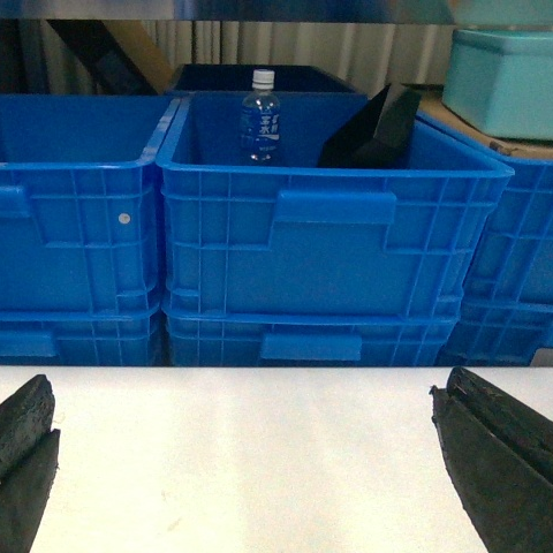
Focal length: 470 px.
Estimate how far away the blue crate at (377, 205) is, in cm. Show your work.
True span ≈ 29.7 cm
Edge pixels: (165, 202), (492, 208)
Apparent span = √((492 - 165)² + (208 - 202)²) = 327 px
Depth = focal length · true span / apparent span = 470 · 29.7 / 327 = 42.7 cm
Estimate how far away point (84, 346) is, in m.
0.493
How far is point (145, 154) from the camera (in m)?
0.421
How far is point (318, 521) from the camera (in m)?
0.342
